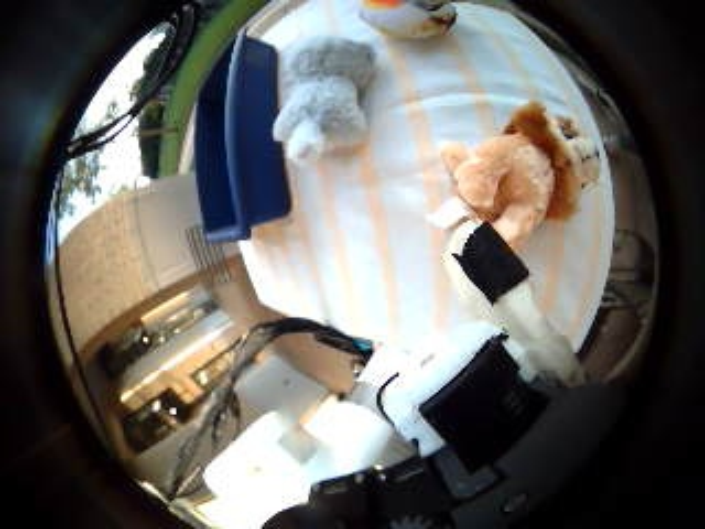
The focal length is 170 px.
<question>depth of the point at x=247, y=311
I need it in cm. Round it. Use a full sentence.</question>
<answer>Seen from the camera, the point at x=247, y=311 lies at a depth of 339 cm.</answer>
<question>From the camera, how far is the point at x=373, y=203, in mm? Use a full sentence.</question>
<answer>Along the camera's viewing axis, the point at x=373, y=203 is 182 mm out.</answer>
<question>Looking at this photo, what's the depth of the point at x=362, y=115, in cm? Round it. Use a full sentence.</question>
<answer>The point at x=362, y=115 has a depth from the camera of 13 cm.</answer>
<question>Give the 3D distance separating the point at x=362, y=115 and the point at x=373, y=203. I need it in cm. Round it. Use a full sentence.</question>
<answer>As the crow flies, the point at x=362, y=115 to the point at x=373, y=203 is 9 cm.</answer>
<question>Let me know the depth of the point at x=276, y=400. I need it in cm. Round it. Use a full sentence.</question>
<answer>The estimated depth of the point at x=276, y=400 from the camera is 256 cm.</answer>
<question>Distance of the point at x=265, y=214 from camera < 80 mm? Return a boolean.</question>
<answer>False</answer>
